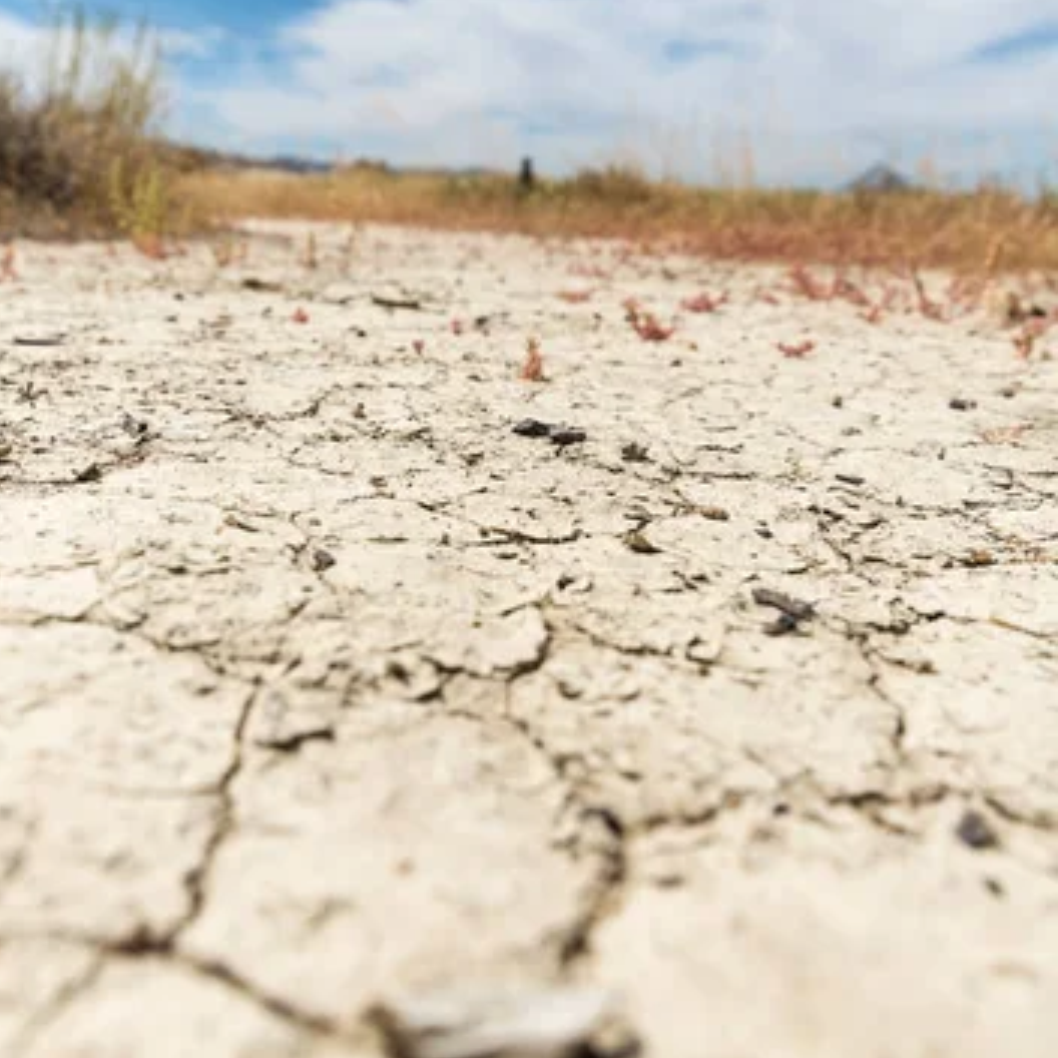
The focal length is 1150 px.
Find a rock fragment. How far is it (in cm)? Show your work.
Location: (503, 1038)
Edges: (383, 1035), (626, 1044)
Apparent size = √((626 - 383)² + (1044 - 1035)²) = 243 px
Physical size ≈ 4.2 cm
Distance = focal length · physical size / apparent size = 1150 · 4.2 / 243 = 19.9 cm
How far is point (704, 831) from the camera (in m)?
0.26
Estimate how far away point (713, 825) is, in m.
0.26
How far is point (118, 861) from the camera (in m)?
0.23
